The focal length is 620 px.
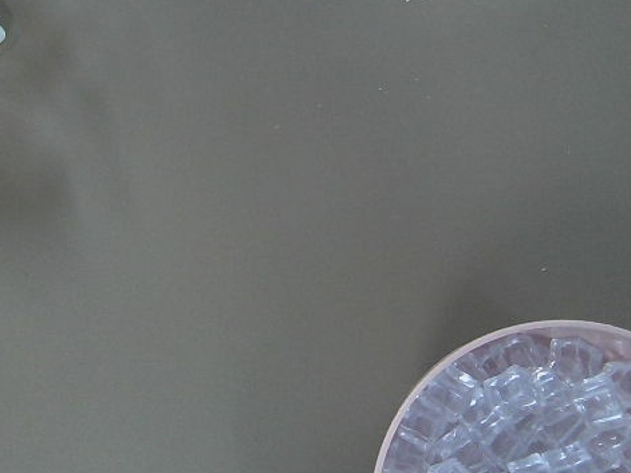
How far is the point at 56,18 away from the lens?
0.433 m

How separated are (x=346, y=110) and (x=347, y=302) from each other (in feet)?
0.426

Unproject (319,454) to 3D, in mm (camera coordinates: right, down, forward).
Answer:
(3, 144, 415)

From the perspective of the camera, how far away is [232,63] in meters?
0.427

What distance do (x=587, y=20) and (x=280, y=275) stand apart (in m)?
0.269

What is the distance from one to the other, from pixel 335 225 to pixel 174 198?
0.111 metres

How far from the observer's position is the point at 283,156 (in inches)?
16.68

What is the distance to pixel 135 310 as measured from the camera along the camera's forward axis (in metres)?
0.422

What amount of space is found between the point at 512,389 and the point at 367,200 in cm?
15.0

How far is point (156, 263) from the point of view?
0.423 metres

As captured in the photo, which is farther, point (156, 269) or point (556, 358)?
point (156, 269)

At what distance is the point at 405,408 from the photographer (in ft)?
1.050

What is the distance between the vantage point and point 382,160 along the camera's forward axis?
0.421 meters

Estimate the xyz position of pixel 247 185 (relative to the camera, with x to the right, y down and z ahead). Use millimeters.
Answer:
(-47, -35, 423)

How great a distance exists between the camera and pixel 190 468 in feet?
1.367

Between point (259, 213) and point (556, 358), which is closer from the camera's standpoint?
point (556, 358)

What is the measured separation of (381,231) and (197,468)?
20.0 cm

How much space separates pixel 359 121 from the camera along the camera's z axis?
42.3 cm

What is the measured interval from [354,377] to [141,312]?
5.90 inches

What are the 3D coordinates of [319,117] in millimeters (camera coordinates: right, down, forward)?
(3, -82, 424)
